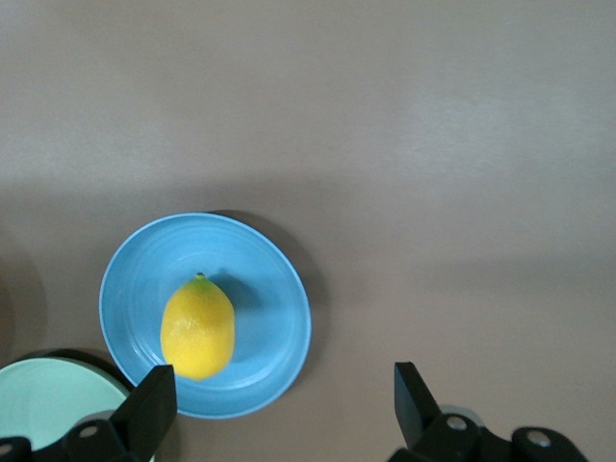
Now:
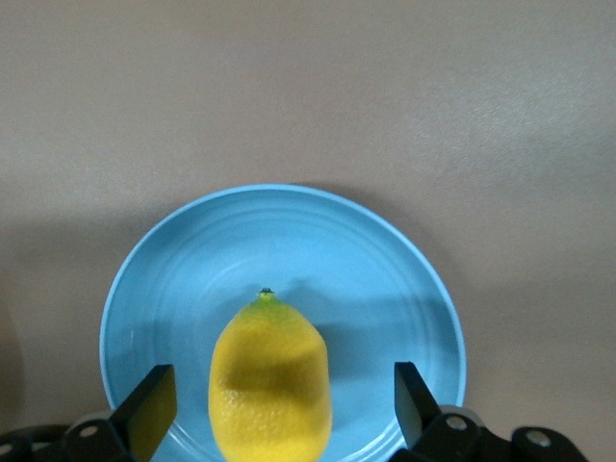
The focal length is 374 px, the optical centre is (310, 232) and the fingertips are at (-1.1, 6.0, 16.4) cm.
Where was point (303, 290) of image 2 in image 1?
[225, 274]
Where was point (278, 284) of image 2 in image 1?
[210, 270]
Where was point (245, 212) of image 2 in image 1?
[193, 225]
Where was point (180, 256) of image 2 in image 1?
[152, 248]
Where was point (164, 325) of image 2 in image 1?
[140, 287]
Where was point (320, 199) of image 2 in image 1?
[237, 225]
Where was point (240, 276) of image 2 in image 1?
[188, 263]
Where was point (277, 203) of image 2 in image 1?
[212, 222]
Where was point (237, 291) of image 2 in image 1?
[186, 271]
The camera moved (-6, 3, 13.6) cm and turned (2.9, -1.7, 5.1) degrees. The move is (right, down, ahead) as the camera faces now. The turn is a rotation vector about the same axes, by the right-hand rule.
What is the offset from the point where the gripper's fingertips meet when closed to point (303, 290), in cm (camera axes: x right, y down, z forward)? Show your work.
In image 1: (225, 274)
Lens distortion: small
Corrected for the turn = (225, 274) rotated by (-2.9, 1.7, -5.1) degrees = (241, 300)
Parallax in x = 241 - 303 = -62 px
Pixels from centre = 241 - 310 = -69 px
Depth = (focal length · move right - pixels from centre · move ahead) / parallax = (374 · (-6) - (-69) · 13.6) / (-62) = (-2244 - (-938.4)) / (-62) = -1305.6 / (-62) = 21.1 cm
Right of the camera = (x - centre x) · depth / focal length = (303 - 310) · 21.1 / 374 = -0.4 cm
Down from the camera = (y - centre y) · depth / focal length = (290 - 232) · 21.1 / 374 = 3.3 cm
Offset = (right, down, depth) - fingertips = (-0.4, 3.3, 21.1) - (-1.1, 6.0, 16.4) = (0.7, -2.7, 4.7) cm
Would closing now pinch that exact spot? no
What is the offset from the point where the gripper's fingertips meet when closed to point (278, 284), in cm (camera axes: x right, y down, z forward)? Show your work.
In image 1: (210, 270)
Lens distortion: small
Corrected for the turn = (210, 270) rotated by (-2.9, 1.7, -5.1) degrees = (226, 297)
Parallax in x = 226 - 278 = -52 px
Pixels from centre = 226 - 310 = -84 px
Depth = (focal length · move right - pixels from centre · move ahead) / parallax = (374 · (-6) - (-84) · 13.6) / (-52) = (-2244 - (-1142.4)) / (-52) = -1101.6 / (-52) = 21.2 cm
Right of the camera = (x - centre x) · depth / focal length = (278 - 310) · 21.2 / 374 = -1.8 cm
Down from the camera = (y - centre y) · depth / focal length = (284 - 232) · 21.2 / 374 = 2.9 cm
Offset = (right, down, depth) - fingertips = (-1.8, 2.9, 21.2) - (-1.1, 6.0, 16.4) = (-0.7, -3.1, 4.8) cm
Would closing now pinch that exact spot? no
